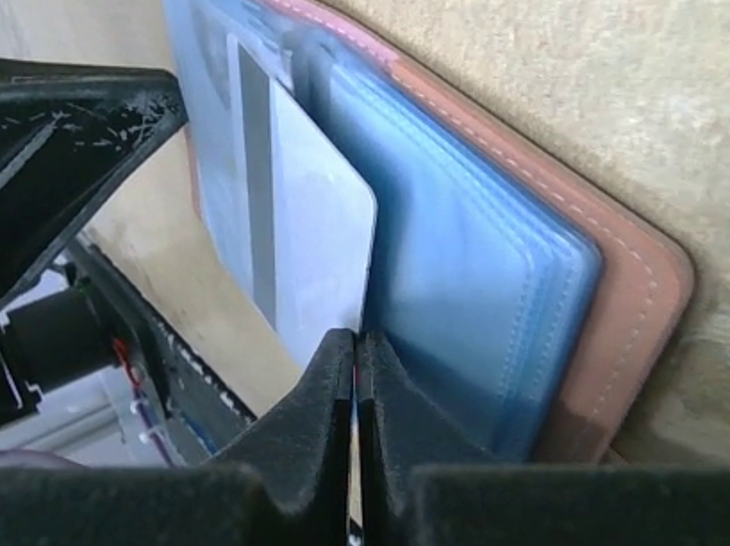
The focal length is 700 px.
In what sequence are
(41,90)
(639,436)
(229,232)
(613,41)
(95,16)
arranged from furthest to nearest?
(95,16), (229,232), (41,90), (639,436), (613,41)

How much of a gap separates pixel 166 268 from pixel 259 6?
0.216 metres

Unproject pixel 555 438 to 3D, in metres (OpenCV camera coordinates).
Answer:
(0.031, 0.027, 0.113)

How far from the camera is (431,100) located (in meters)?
0.110

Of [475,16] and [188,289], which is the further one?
[188,289]

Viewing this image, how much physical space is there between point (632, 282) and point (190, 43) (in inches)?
5.06

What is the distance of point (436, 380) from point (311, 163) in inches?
1.94

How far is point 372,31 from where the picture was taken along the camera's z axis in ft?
0.394

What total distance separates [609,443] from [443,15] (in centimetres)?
6.9

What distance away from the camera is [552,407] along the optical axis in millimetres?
111

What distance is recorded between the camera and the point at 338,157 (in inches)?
5.13

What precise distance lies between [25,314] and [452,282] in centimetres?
41.8

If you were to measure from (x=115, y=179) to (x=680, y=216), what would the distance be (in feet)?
0.517

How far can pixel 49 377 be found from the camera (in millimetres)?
458

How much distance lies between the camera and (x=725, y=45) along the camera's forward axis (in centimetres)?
7.1

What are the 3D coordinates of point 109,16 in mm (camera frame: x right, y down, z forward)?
(-92, -92, 250)

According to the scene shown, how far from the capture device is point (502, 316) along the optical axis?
0.108 metres

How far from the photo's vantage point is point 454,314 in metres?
0.120

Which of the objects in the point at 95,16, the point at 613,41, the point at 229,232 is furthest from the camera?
the point at 95,16

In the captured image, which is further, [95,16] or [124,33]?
[95,16]

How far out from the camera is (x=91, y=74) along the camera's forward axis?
182mm

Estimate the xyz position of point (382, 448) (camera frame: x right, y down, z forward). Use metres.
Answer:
(0.002, 0.021, 0.084)

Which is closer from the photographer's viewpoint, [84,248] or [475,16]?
[475,16]
